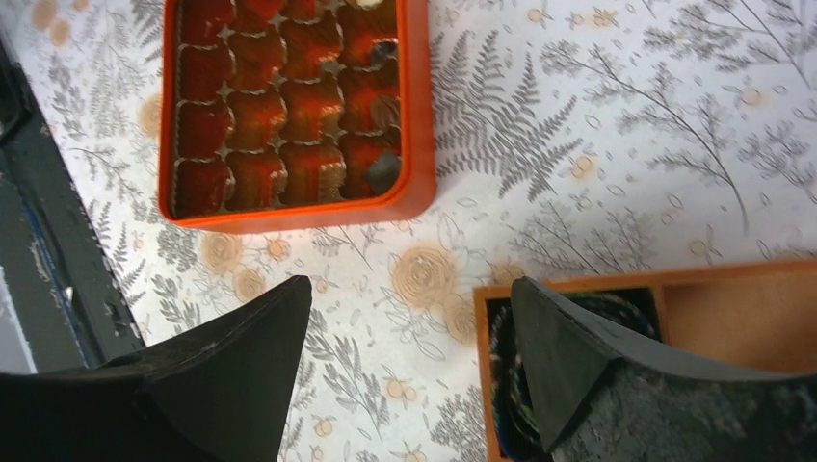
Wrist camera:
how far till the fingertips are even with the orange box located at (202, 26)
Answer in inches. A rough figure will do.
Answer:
Around 10 inches to go.
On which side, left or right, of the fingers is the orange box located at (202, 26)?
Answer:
Left!
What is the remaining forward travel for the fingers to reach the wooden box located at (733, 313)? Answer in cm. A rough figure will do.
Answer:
3 centimeters from the fingertips.
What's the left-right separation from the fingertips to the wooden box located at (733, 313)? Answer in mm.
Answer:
Roughly 174 millimeters to the right.
